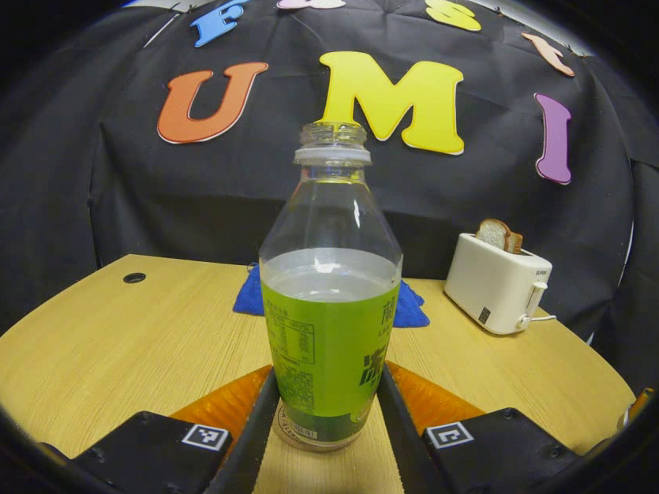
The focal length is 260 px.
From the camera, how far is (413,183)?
1.631 ft

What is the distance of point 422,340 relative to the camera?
327 millimetres

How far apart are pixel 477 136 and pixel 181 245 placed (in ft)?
2.580

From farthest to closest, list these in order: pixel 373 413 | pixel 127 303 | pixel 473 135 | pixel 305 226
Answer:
pixel 473 135 > pixel 127 303 > pixel 373 413 > pixel 305 226

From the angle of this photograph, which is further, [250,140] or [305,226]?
[250,140]

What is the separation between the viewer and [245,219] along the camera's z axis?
53.1cm

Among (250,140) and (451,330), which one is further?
(250,140)

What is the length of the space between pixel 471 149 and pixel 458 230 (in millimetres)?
223

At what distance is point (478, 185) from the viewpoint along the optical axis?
48.9cm

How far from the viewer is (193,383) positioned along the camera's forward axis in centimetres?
20.0

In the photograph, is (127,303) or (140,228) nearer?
(127,303)

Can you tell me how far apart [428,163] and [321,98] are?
0.285m

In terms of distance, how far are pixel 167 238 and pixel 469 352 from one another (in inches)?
27.81

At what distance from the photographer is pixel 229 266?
0.544m

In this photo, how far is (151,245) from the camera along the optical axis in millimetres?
564

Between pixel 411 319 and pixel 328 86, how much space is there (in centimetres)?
56.9

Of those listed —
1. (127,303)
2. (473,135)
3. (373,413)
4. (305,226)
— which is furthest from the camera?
(473,135)

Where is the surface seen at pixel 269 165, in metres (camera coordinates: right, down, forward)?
(-0.126, -0.200, 0.497)

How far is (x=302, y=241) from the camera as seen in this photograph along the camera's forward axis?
88 millimetres

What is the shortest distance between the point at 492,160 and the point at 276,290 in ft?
2.012

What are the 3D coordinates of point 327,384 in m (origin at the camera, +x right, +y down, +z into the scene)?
(-0.001, 0.066, 0.092)

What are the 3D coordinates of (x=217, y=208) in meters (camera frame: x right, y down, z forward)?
(-0.254, -0.103, 0.524)

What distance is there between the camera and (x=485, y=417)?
5.8 cm
